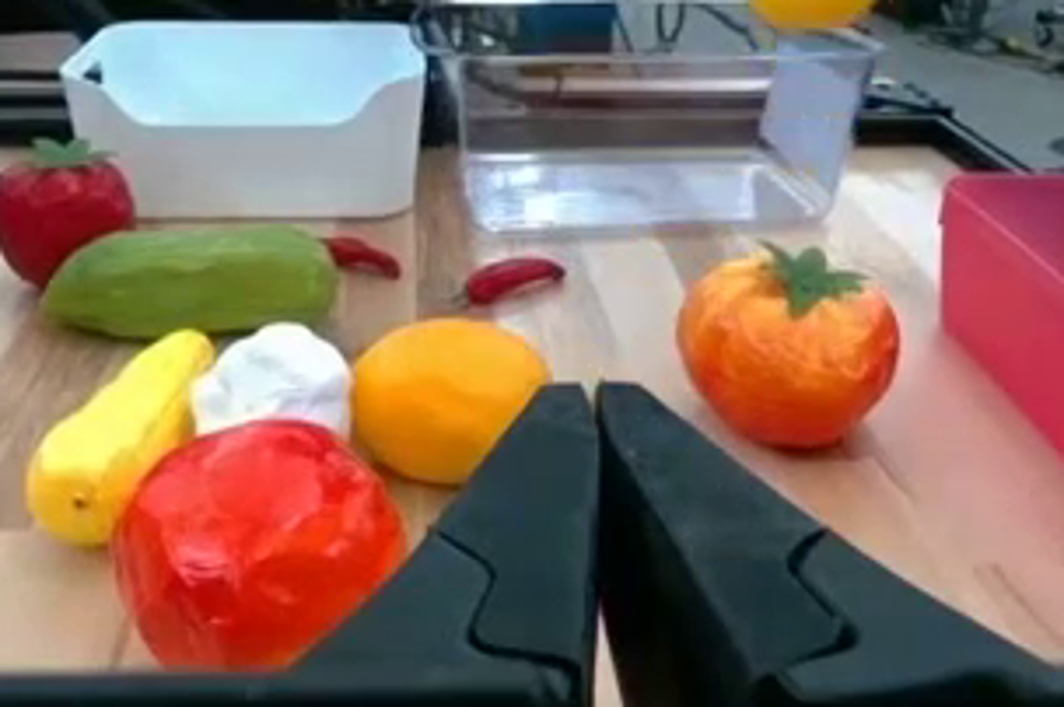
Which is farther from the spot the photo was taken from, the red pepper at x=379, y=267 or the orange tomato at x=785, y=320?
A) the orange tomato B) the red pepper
B
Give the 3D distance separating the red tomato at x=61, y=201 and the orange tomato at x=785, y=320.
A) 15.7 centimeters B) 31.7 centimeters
B
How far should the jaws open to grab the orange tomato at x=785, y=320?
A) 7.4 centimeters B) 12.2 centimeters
A
